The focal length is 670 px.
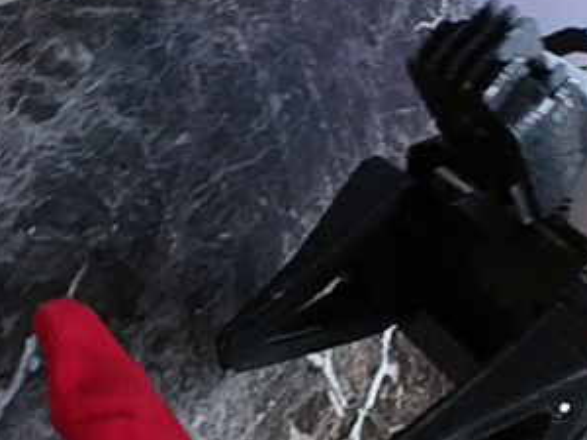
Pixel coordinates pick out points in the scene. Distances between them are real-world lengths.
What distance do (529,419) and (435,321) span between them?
56mm

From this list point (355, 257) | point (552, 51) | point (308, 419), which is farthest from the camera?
point (308, 419)

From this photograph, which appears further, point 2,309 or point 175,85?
point 175,85

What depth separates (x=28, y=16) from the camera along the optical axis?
0.20 metres

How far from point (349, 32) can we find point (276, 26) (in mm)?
78

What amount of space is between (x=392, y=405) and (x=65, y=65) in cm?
23.8

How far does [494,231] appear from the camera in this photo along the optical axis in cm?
19.1

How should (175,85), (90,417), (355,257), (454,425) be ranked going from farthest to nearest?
(175,85)
(355,257)
(454,425)
(90,417)

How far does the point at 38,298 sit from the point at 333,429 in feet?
0.53

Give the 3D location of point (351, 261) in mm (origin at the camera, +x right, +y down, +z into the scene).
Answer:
(17, 12, 201)

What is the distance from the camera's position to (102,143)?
0.22m

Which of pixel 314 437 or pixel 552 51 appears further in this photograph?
pixel 314 437

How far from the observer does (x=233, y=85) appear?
0.940 ft

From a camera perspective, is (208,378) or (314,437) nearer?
(208,378)

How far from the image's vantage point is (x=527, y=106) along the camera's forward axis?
12.7 cm

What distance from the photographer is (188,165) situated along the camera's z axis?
25.3 centimetres

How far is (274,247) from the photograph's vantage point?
0.29 meters

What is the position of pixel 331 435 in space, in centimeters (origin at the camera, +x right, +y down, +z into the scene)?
(1.8, 9.7, 29.3)

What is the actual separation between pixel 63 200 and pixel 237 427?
0.11 metres

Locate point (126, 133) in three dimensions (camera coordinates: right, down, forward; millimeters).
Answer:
(-58, -30, 229)

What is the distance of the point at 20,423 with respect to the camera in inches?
6.78

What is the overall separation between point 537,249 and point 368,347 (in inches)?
6.49

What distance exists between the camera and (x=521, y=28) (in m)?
0.13
